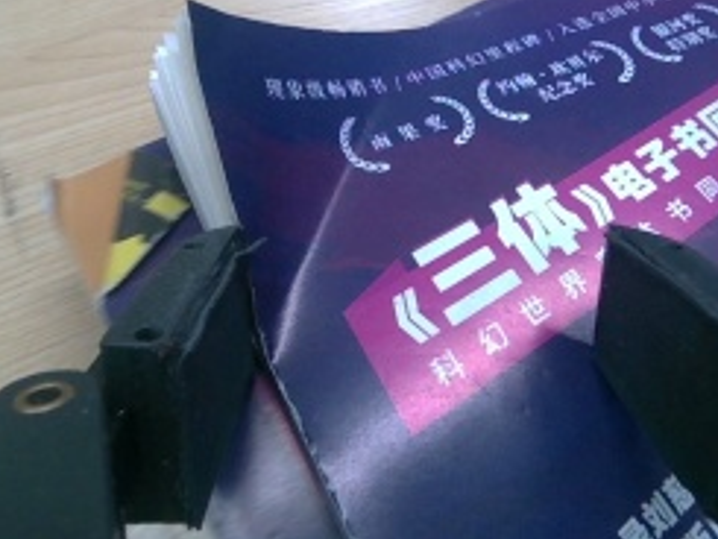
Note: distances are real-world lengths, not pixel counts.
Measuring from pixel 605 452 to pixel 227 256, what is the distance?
2.34 inches

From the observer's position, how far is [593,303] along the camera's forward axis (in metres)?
0.099

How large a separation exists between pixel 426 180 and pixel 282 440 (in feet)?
0.205

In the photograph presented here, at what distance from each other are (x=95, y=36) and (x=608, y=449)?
17.9 cm

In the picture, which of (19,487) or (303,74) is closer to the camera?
(19,487)

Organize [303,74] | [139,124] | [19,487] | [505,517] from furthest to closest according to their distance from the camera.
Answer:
[139,124] > [303,74] > [505,517] > [19,487]

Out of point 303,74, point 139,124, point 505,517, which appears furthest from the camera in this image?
point 139,124

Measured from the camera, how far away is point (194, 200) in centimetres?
10.1

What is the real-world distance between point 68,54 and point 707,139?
0.172 m

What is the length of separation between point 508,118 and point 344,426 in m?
0.076

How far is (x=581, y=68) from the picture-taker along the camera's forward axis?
14.7cm

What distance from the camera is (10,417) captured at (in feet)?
0.210

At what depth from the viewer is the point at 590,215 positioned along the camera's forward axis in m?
0.117

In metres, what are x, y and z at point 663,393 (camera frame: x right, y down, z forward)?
(0.038, 0.016, 0.081)

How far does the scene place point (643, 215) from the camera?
4.40 inches

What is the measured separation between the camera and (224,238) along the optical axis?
0.093 m

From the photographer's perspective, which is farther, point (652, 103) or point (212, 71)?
point (652, 103)

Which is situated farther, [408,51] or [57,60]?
[57,60]

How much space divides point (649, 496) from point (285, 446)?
0.050 metres

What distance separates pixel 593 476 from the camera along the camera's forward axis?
0.091 m

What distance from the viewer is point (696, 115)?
14.0 cm

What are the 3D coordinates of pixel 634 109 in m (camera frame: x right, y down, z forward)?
(0.062, -0.036, 0.140)

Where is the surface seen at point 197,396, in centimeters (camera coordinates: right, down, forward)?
(-1.8, 1.4, 7.3)
